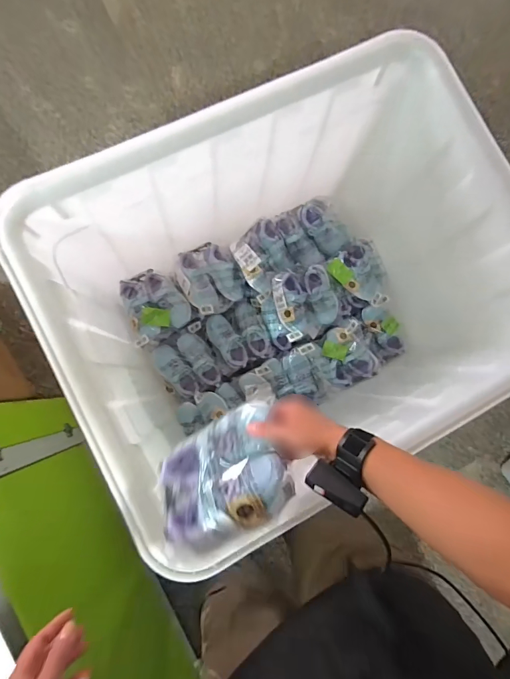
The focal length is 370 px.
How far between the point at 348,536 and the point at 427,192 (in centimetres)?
82.0

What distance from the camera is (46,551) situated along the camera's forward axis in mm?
792

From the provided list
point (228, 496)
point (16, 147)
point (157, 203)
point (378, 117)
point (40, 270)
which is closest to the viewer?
point (228, 496)

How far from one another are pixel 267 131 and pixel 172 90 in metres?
0.851

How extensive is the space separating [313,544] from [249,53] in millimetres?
1706

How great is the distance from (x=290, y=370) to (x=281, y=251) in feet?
1.212

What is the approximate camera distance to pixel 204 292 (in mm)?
1120

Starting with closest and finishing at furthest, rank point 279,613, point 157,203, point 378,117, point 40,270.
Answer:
point 279,613 → point 40,270 → point 157,203 → point 378,117

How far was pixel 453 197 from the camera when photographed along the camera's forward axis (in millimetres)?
872

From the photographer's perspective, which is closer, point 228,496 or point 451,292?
point 228,496

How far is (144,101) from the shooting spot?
140.5 cm

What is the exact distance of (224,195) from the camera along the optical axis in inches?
37.79

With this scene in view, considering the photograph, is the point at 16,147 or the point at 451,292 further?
the point at 16,147

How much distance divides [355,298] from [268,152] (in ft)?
1.841

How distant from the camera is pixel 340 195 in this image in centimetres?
121.9

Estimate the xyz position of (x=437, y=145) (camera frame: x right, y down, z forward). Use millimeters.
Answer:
(408, -434, 832)

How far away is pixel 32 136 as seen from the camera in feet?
4.480

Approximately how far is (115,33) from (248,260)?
1121mm

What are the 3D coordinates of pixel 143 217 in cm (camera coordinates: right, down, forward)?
(-26.1, -28.4, 86.8)

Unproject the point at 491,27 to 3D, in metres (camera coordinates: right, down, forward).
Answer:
(0.986, -1.305, 1.554)

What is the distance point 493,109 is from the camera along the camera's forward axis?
59.68 inches

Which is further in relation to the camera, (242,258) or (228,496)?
(242,258)

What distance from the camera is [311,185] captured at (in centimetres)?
112.3
